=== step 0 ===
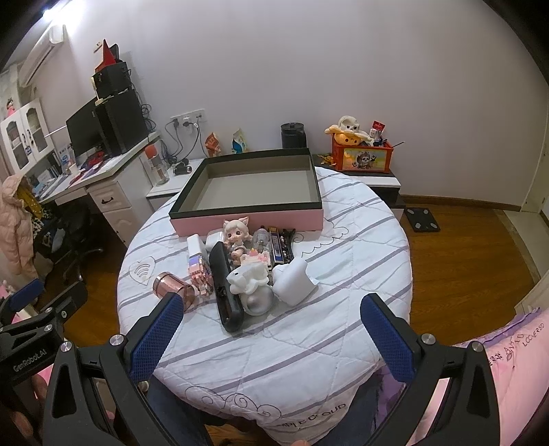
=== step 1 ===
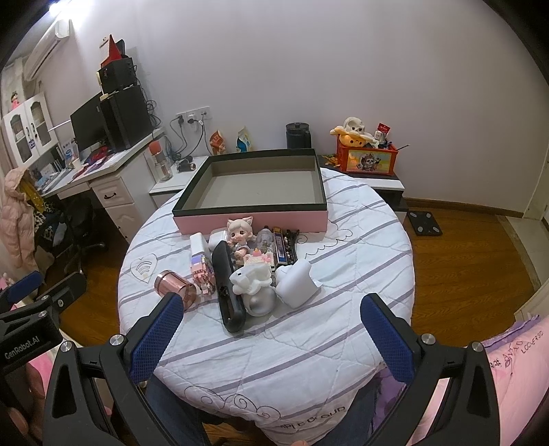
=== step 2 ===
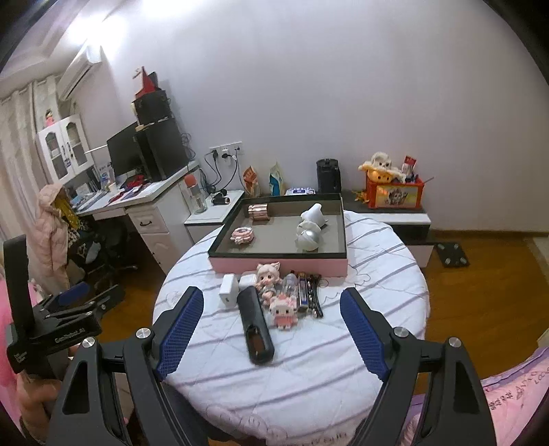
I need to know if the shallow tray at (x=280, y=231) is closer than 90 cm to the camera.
Yep.
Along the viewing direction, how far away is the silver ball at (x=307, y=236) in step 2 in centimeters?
Looking through the camera, the silver ball at (x=307, y=236) in step 2 is about 43.1 cm away.
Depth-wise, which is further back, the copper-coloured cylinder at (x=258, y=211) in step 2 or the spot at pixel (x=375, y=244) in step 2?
Of the copper-coloured cylinder at (x=258, y=211) in step 2 and the spot at pixel (x=375, y=244) in step 2, the camera is farther from the copper-coloured cylinder at (x=258, y=211) in step 2.
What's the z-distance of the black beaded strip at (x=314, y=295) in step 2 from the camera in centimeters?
The camera sees the black beaded strip at (x=314, y=295) in step 2 at a depth of 35.4 cm.
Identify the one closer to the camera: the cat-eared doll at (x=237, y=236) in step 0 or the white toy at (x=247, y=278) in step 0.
Of the cat-eared doll at (x=237, y=236) in step 0 and the white toy at (x=247, y=278) in step 0, nearest the camera position is the white toy.
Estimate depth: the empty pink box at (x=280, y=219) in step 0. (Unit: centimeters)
The camera sees the empty pink box at (x=280, y=219) in step 0 at a depth of 35.7 cm.
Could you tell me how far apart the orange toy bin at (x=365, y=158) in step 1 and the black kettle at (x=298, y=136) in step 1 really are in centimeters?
distance from the orange toy bin at (x=365, y=158) in step 1 to the black kettle at (x=298, y=136) in step 1 is roughly 38.8 cm
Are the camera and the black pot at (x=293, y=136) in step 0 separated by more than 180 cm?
Nope.
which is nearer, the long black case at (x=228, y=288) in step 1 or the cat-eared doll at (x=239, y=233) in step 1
Weighing the long black case at (x=228, y=288) in step 1 against the cat-eared doll at (x=239, y=233) in step 1 for camera distance, the nearer is the long black case.
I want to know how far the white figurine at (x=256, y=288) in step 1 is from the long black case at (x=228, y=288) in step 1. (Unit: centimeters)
The straight-line distance between the white figurine at (x=256, y=288) in step 1 and the long black case at (x=228, y=288) in step 1 is 5.1 cm.
